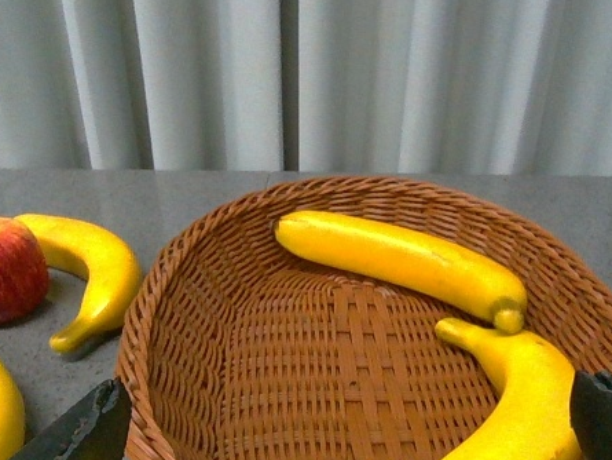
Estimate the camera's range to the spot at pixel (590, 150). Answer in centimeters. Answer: 66
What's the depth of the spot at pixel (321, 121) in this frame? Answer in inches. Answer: 25
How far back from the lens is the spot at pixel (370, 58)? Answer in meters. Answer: 0.62
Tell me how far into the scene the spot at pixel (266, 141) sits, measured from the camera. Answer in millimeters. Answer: 633
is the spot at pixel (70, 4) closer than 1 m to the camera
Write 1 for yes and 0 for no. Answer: 1
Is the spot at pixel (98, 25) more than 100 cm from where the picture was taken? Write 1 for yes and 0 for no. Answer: 0
